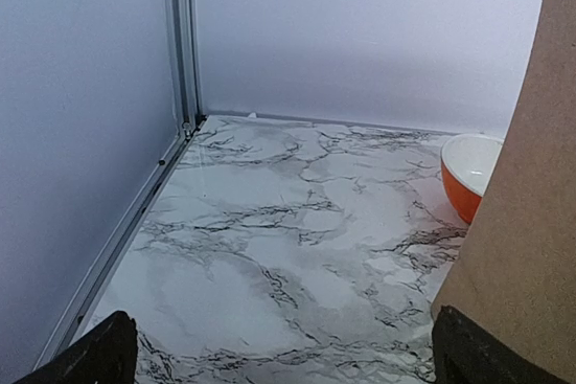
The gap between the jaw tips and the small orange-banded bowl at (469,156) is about thirty centimetres.
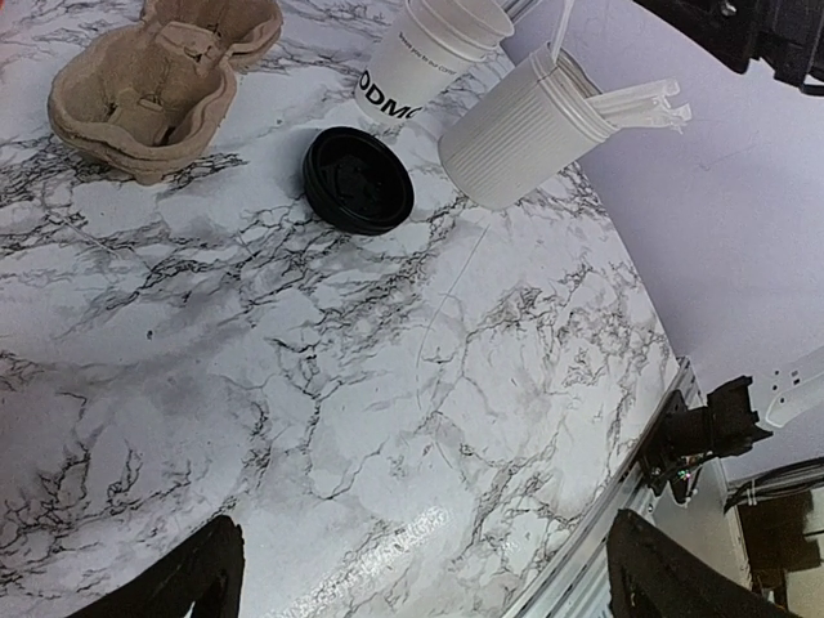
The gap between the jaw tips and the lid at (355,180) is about twenty-eight centimetres.
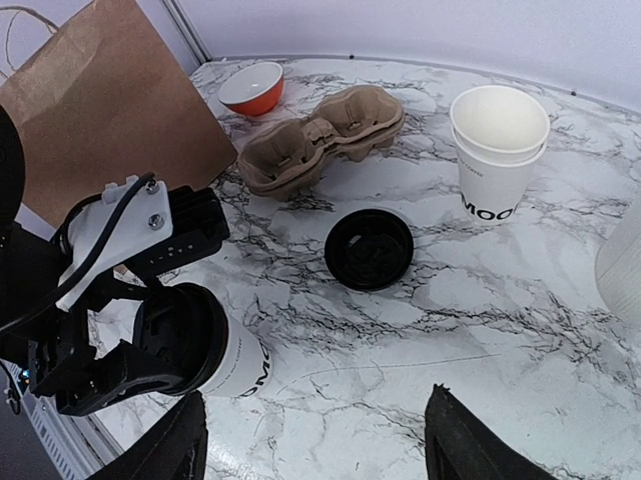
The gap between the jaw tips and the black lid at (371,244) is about twenty-eight centimetres.
